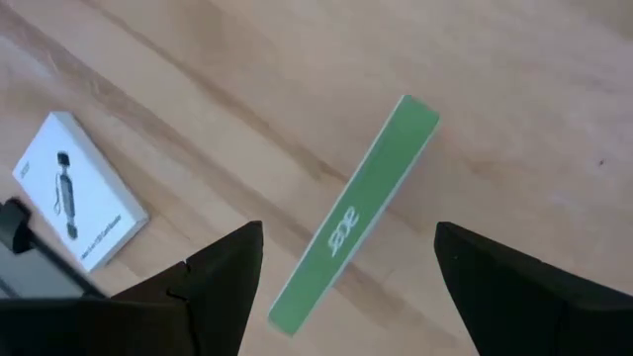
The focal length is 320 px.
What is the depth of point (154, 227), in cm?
26.0
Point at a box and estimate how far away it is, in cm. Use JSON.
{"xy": [84, 201], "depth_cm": 25.7}
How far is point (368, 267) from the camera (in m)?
0.210
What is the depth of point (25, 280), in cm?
32.7
